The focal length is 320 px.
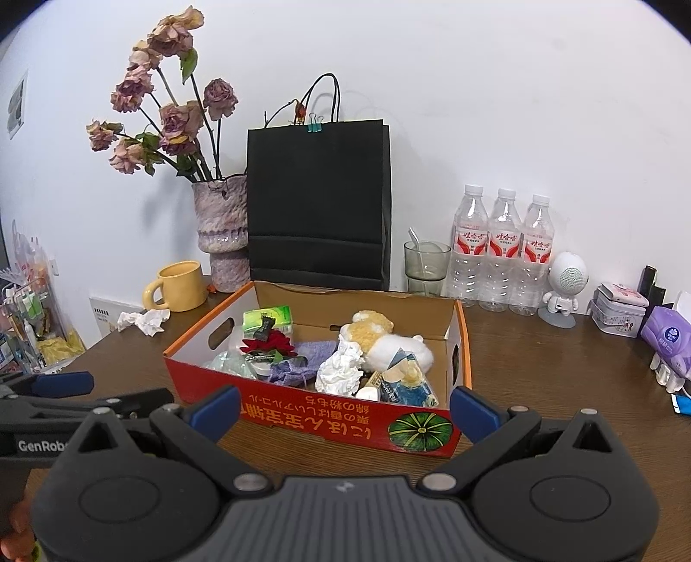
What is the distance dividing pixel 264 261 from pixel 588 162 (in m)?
0.66

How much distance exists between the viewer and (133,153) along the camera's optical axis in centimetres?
44.8

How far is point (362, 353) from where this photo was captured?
0.39m

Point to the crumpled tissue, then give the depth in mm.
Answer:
[145,321], 525 mm

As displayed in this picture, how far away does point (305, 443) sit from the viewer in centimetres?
31.5

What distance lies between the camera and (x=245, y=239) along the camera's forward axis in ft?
2.02

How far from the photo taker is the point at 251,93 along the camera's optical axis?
0.56 m

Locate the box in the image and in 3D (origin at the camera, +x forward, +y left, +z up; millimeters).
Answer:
(328, 419), at (296, 16, -104)

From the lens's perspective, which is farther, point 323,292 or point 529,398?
point 323,292

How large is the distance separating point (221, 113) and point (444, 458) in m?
0.59

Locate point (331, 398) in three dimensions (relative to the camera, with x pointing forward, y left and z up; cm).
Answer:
(28.1, 1.3, -7.8)

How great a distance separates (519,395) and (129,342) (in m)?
0.63

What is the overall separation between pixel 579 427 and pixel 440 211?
56.8 centimetres

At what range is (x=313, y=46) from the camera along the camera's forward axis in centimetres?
48.0

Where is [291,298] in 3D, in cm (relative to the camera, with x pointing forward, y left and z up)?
(51.5, 8.8, 2.1)

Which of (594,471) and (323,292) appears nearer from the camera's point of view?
(594,471)

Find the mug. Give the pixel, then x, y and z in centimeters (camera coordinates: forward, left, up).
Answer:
(182, 286), at (57.1, 32.0, 4.8)

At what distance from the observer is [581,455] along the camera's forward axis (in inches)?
2.13

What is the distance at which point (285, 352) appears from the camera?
0.37 m

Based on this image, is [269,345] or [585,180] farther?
[585,180]
